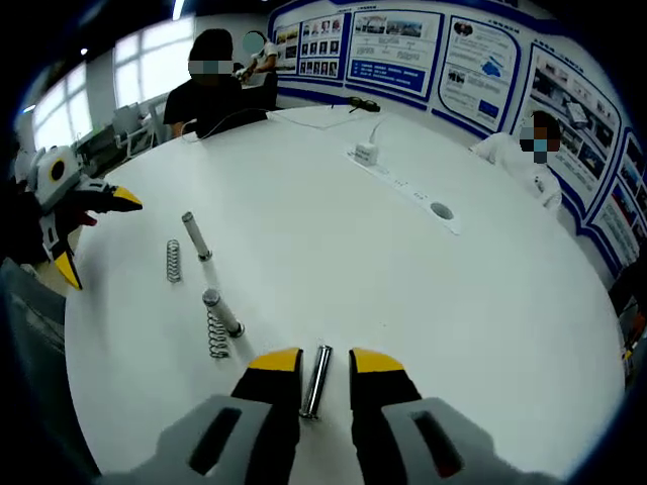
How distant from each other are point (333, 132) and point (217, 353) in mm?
526

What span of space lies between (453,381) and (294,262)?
7.54 inches

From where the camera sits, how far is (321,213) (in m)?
0.263

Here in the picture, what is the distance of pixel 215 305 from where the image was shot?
0.379 ft

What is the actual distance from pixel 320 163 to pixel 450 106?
6.169 ft

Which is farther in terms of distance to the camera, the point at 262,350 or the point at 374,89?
the point at 374,89

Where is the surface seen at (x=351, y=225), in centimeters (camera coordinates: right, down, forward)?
(2.9, -2.8, 25.3)

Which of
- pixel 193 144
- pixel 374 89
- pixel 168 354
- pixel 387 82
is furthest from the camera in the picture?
pixel 374 89

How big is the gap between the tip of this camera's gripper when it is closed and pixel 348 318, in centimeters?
5.2

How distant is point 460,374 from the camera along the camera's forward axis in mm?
139

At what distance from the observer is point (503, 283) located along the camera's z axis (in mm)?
211

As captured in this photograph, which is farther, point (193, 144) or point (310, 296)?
point (193, 144)

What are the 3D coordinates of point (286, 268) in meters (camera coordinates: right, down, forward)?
(-0.039, 0.018, 0.204)

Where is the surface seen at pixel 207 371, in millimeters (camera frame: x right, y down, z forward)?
(-95, 97, 130)

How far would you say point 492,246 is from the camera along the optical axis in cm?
25.8

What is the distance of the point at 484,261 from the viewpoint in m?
0.234

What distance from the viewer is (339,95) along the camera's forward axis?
7.522 feet

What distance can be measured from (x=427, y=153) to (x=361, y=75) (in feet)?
7.410

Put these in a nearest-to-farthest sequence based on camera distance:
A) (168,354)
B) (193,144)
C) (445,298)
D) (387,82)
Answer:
(168,354), (445,298), (193,144), (387,82)

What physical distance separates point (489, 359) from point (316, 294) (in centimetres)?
19.2

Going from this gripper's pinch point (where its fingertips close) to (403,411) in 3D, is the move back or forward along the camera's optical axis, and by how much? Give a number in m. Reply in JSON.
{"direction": "back", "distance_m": 0.074}

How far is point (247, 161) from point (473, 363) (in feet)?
1.471

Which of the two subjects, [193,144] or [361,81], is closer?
[193,144]

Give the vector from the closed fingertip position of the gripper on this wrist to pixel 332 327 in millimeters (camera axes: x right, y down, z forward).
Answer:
(0, 3, 43)

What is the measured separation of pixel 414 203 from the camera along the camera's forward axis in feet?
0.988

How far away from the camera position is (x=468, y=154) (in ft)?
1.894

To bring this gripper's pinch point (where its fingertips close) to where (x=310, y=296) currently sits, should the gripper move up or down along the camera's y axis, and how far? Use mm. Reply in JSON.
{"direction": "up", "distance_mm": 20}
